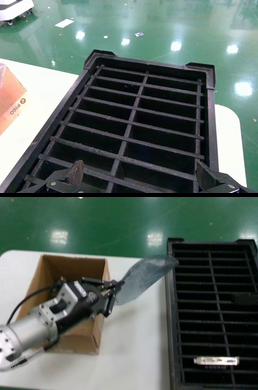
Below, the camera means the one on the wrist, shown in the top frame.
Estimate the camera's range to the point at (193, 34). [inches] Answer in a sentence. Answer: The point at (193, 34) is at a depth of 88 inches.
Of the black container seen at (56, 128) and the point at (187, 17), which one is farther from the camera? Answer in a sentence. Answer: Of the pair the point at (187, 17) and the black container seen at (56, 128), the one farther out is the point at (187, 17).
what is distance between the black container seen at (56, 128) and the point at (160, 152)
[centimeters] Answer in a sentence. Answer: A string stretched from the black container seen at (56, 128) to the point at (160, 152) would measure 22 centimeters.
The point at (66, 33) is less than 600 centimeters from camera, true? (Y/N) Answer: Y.
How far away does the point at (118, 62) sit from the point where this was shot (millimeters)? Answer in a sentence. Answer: Seen from the camera, the point at (118, 62) lies at a depth of 452 millimeters.
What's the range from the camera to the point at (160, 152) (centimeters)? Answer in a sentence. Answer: Seen from the camera, the point at (160, 152) lies at a depth of 31 centimeters.
